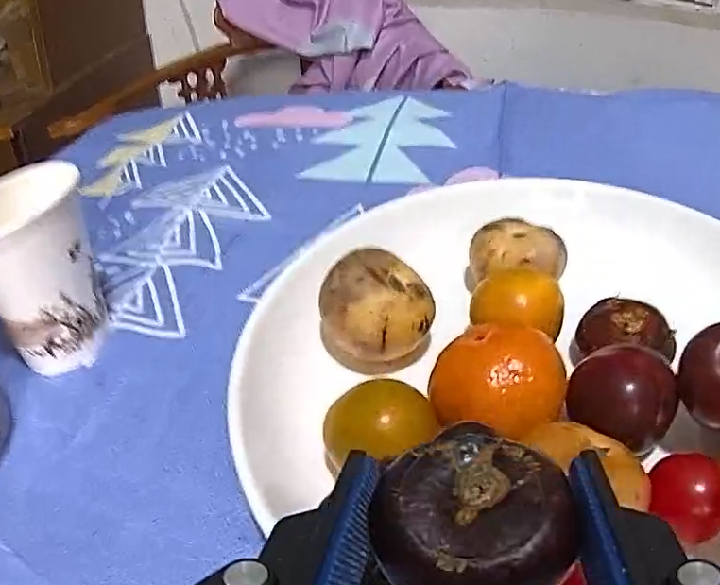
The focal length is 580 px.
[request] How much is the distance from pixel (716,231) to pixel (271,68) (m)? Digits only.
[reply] 1.11
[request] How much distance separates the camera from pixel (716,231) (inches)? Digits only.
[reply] 10
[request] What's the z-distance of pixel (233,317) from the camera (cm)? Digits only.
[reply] 28
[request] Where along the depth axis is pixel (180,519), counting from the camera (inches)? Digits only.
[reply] 8
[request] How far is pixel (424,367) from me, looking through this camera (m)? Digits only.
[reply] 0.23
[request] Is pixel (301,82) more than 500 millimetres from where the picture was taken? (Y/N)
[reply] Y
